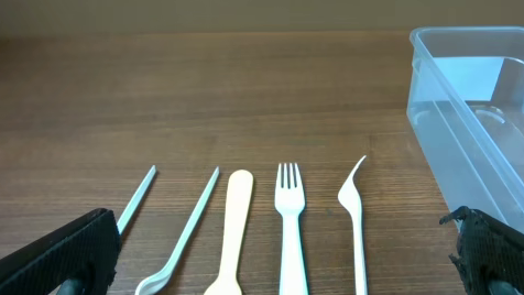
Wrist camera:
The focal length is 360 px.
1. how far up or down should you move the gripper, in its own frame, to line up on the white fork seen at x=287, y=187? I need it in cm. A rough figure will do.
14 down
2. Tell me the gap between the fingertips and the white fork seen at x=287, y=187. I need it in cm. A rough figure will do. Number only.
23
